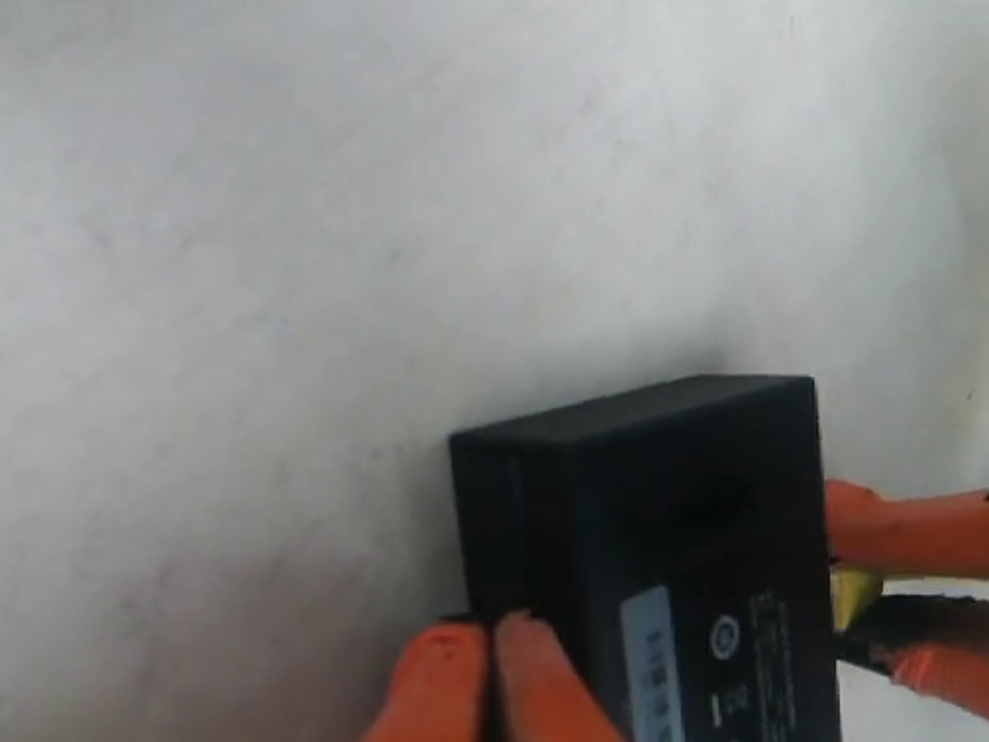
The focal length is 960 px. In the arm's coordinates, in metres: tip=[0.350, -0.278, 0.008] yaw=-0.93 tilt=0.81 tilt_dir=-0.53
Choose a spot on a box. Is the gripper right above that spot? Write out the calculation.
Box: at (664, 530)
Where the gripper would land: (438, 665)
Error right in the image ≈ 0.018 m
Error up in the image ≈ 0.019 m
Image right, in the arm's axes = (cos(yaw), sin(yaw)) = (cos(-0.93), sin(-0.93)) = (0.598, -0.802)
Image up, in the arm's axes = (-sin(yaw), cos(yaw)) = (0.802, 0.598)
Move = error right · image right + error up · image up = 0.018 · (0.598, -0.802) + 0.019 · (0.802, 0.598) = (0.026, -0.003) m
New position = tip + move = (0.350, -0.278) + (0.026, -0.003) = (0.376, -0.281) m
Distance to move = √(0.026² + (-0.003)²) = 0.026 m
Lined up (within 0.02 m)? 0.026 ≥ 0.02, so no
